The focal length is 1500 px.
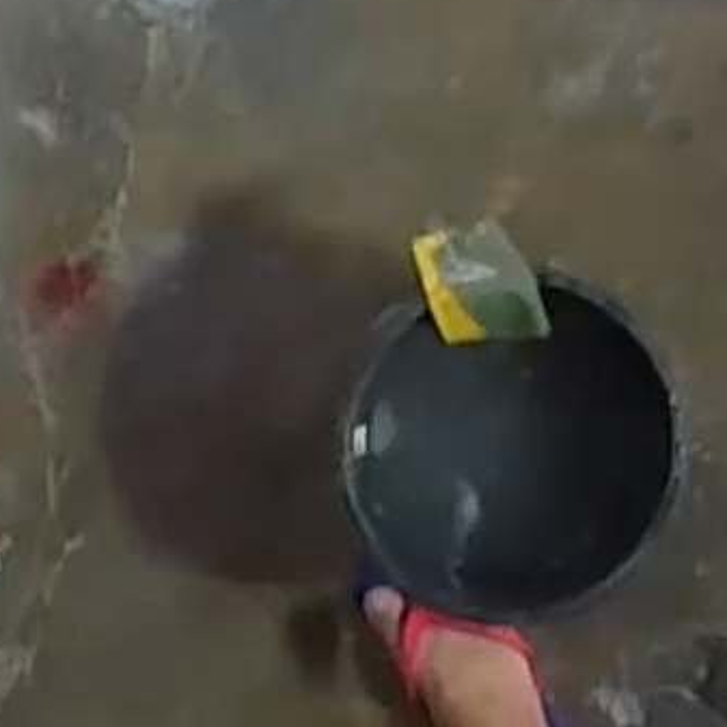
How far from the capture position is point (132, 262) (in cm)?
136.8

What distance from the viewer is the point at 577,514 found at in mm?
1187

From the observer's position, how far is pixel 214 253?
1372 mm

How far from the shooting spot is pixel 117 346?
137.7 cm

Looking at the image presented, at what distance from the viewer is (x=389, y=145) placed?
4.414 feet

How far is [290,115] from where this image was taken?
134.8cm

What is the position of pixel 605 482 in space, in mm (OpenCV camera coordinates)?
(187, 92, 1168)

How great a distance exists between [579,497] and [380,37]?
448 mm

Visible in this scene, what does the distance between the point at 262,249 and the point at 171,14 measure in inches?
8.75

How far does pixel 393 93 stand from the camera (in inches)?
52.59

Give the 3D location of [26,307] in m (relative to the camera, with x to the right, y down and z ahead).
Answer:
(-0.308, -0.051, 1.369)

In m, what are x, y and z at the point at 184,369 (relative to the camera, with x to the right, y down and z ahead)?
(-0.165, 0.006, 1.384)

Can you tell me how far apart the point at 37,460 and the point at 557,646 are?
50.9 centimetres

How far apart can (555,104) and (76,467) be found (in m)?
0.542

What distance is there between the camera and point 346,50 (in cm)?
134.1

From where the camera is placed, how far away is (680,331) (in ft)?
4.497

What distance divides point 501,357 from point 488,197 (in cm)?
19.4

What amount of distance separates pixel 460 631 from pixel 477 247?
356 mm
